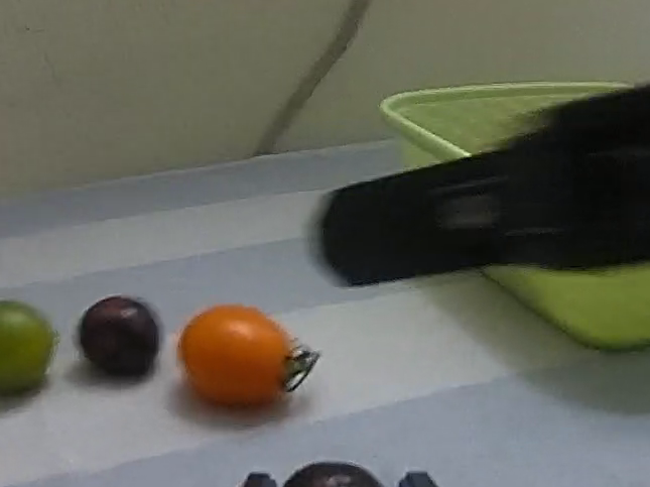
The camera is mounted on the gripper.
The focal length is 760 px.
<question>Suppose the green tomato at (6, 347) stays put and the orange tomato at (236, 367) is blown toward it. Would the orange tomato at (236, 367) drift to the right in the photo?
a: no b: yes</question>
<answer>a</answer>
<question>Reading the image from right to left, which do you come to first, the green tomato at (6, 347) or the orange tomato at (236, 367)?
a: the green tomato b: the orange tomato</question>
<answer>b</answer>
